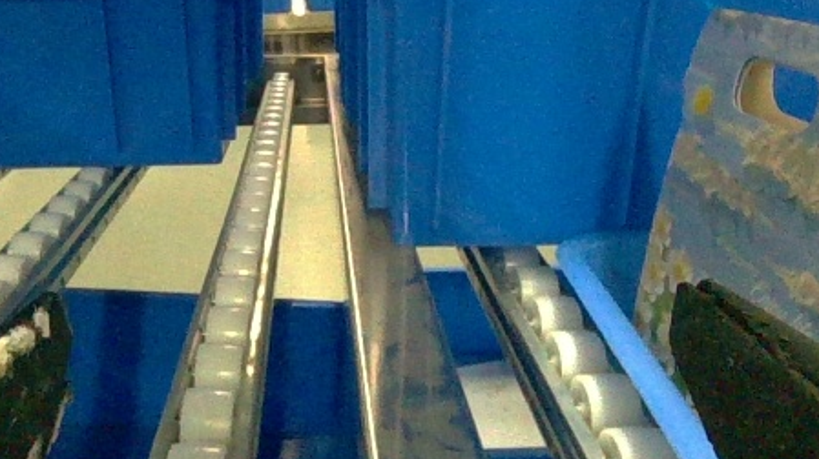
Operator: Align with the rollers at (243, 279): left or right?
Robot: Left.
Operator: Should the TCP slide left or right to align with the bag at (781, 179)?
Robot: Right.
Operator: What is the remaining forward travel for the fingers to reach the rollers at (243, 279)?
Robot: 25.9 cm.
Operator: Going 20 cm along the direction the fingers point: short of the bag at (781, 179) still? Reply YES or NO.
Robot: NO.
